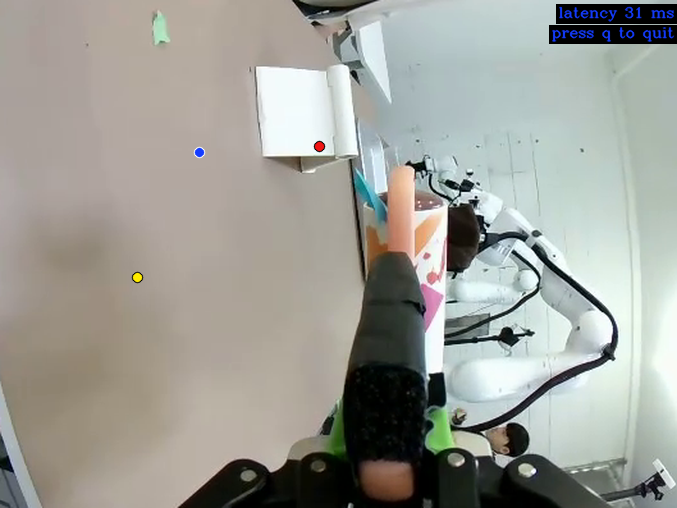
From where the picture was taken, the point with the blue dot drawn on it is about 0.35 m away.
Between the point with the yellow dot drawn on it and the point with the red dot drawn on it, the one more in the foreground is the point with the yellow dot drawn on it.
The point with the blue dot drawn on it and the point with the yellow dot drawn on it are 0.13 m apart.
